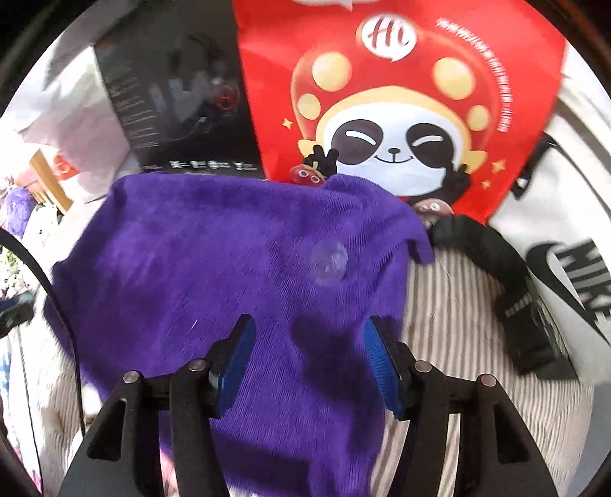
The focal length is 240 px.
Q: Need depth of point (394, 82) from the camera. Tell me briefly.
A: 11.1 cm.
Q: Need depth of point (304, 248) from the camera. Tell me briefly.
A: 18.7 cm.
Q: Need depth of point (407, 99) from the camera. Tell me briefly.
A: 11.7 cm.
